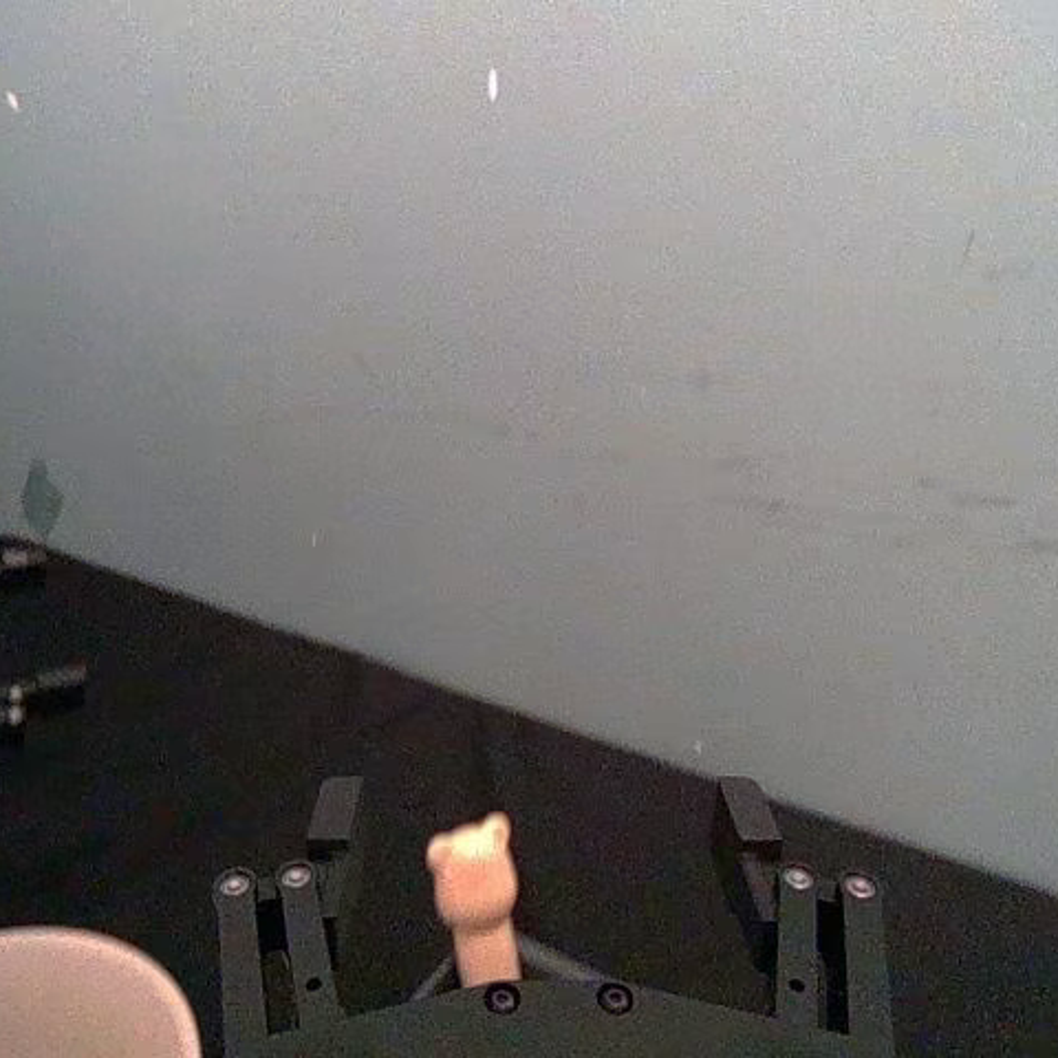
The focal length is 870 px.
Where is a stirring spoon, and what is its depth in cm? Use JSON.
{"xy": [472, 891], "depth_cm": 19.0}
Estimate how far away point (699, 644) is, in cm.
47.7
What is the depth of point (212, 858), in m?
0.414
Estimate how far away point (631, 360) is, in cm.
45.3
